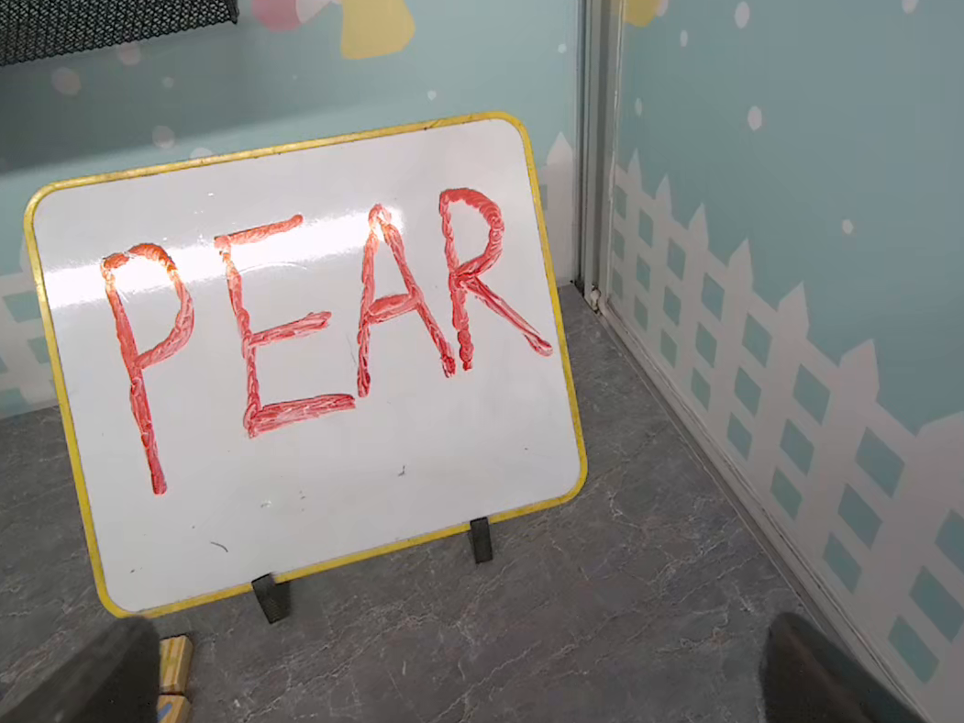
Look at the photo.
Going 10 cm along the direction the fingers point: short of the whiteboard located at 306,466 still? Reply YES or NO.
YES.

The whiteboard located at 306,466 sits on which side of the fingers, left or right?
Left, that's it.

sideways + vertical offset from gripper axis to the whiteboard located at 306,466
Move 11.3 cm left and 19.9 cm down.

